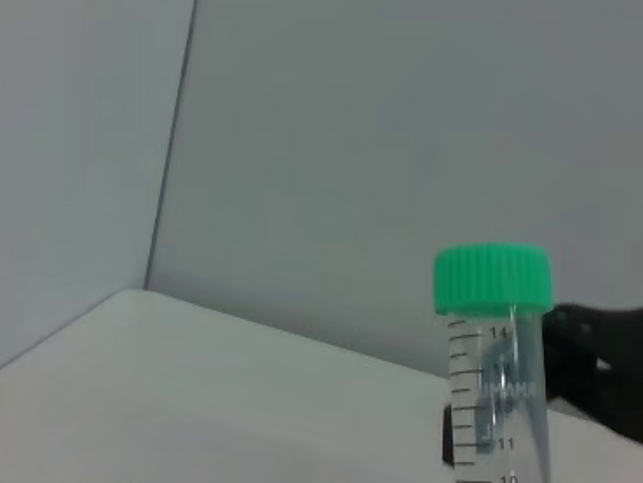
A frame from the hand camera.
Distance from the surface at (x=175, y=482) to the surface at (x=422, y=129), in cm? 33.8 centimetres.
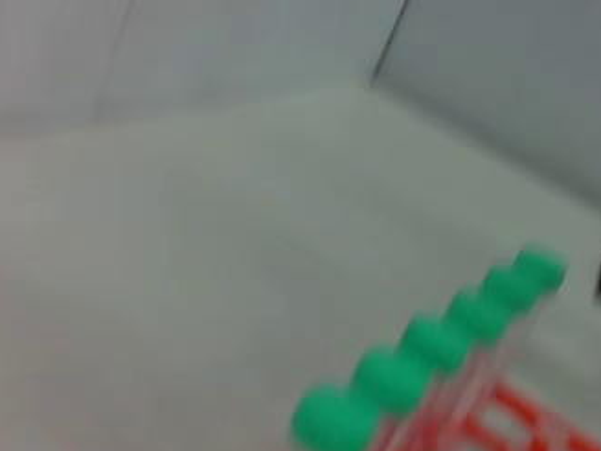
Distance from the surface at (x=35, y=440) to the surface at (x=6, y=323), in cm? 7.1 centimetres.
